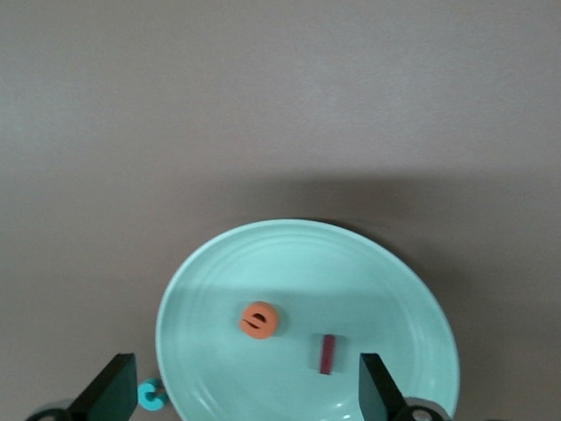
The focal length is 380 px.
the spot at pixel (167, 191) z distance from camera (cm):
26.7
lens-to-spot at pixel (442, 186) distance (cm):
22.8
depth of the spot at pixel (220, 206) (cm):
26.0
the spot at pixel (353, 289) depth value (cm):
24.3
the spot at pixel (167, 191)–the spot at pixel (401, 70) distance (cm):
17.1
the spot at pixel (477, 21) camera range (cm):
20.9
